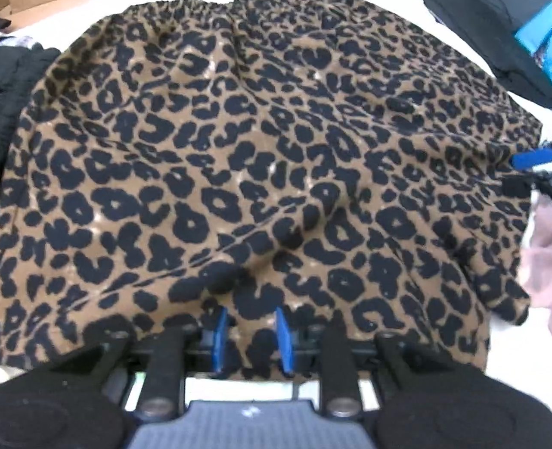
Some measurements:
* **which farther the surface at [194, 266] vs the surface at [519, 214]:** surface at [519, 214]
* **Euclidean the surface at [345, 320]–the surface at [508, 291] (m):** 0.120
* **the surface at [323, 260] range from camera (m):** 0.180
* **the surface at [345, 320] vs the surface at [197, 365] depth delta (m):** 0.073
* **the surface at [508, 291] z distance from camera (m):** 0.168
* **the surface at [39, 115] z distance from camera (m):** 0.176
* **the surface at [39, 115] to the surface at [323, 260] dist (m):** 0.223
